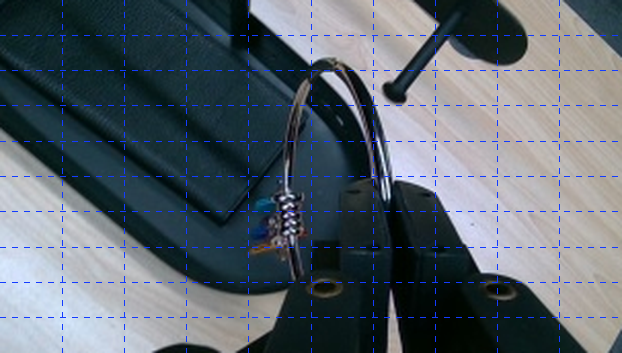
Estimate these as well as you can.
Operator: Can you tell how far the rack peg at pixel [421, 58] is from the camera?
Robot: 141 mm.
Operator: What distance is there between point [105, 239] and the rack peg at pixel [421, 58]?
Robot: 237 mm.
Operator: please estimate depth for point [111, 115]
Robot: 298 mm.
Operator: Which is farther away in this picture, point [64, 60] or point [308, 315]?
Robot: Point [64, 60].
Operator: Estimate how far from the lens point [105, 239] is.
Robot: 293 mm.
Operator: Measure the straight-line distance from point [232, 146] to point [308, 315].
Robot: 251 mm.
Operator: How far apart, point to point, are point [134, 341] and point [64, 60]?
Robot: 185 mm.
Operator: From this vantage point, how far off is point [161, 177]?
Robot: 294 mm.
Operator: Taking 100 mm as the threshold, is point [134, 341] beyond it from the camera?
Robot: Yep.
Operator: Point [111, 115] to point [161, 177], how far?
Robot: 50 mm.
